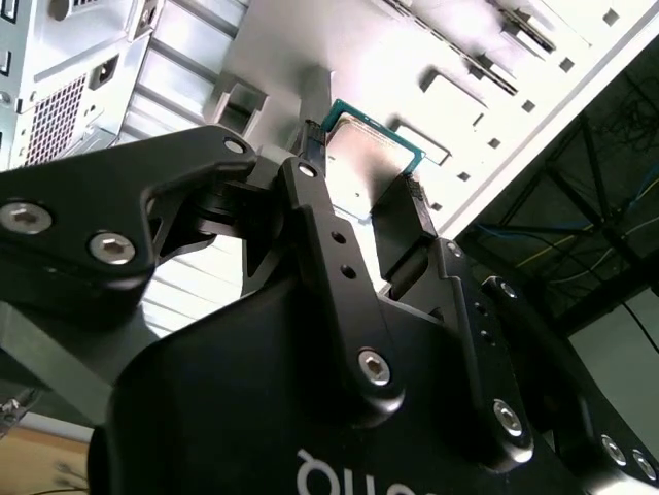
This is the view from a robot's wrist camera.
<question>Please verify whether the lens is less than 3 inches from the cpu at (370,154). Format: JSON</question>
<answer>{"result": false}</answer>
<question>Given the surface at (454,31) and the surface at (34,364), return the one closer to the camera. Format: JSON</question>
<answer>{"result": "surface at (34,364)"}</answer>
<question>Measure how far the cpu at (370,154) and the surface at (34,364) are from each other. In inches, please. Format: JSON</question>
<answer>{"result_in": 4.7}</answer>
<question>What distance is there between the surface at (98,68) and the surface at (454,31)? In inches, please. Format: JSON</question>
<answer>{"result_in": 10.0}</answer>
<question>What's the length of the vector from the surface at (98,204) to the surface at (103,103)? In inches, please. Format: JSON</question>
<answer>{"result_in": 11.8}</answer>
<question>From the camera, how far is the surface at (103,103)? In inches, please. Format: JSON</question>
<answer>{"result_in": 12.5}</answer>
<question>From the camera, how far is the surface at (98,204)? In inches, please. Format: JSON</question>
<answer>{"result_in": 2.8}</answer>
